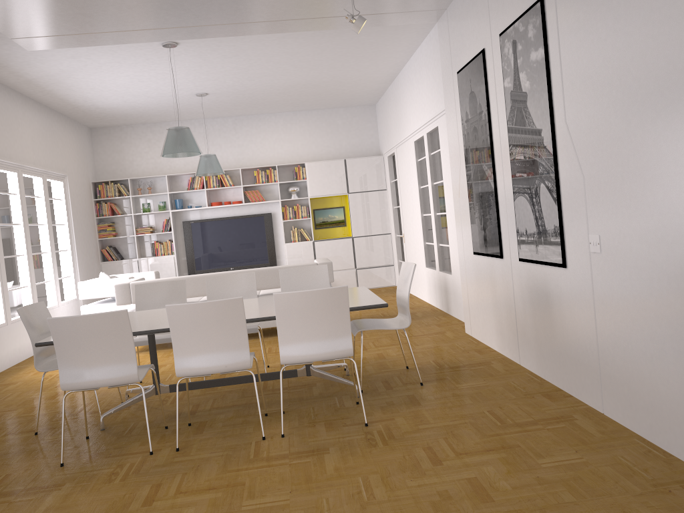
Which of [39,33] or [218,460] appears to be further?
[39,33]

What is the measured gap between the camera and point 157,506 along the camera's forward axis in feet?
9.75

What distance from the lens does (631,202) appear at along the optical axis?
3107mm

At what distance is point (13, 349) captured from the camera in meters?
7.12

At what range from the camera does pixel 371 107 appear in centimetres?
1147

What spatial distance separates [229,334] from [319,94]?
7049 millimetres

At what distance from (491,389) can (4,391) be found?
4663 millimetres

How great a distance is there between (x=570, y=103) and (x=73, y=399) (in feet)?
15.3

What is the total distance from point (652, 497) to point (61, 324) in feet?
10.7

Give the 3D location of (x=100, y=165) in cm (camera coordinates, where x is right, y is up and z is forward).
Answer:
(-449, 147, 1102)

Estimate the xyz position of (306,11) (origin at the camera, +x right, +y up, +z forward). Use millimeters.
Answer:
(-329, 2187, 5556)

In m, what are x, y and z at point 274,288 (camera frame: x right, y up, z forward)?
(-0.83, -0.54, 7.22)

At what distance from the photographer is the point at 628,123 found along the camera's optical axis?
120 inches

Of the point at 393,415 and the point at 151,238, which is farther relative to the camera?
the point at 151,238

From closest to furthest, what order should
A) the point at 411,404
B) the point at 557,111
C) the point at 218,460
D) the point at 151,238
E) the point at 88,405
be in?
the point at 218,460 → the point at 557,111 → the point at 411,404 → the point at 88,405 → the point at 151,238

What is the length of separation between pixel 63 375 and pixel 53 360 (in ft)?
3.81

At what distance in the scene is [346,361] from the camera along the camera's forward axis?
5.62 m

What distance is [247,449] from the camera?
11.9 ft

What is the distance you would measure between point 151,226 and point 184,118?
6.88ft

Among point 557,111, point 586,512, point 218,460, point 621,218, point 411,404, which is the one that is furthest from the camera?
point 411,404

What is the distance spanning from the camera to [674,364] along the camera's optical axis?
114 inches

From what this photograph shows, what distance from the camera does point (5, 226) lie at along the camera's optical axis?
24.1 feet

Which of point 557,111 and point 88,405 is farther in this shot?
point 88,405
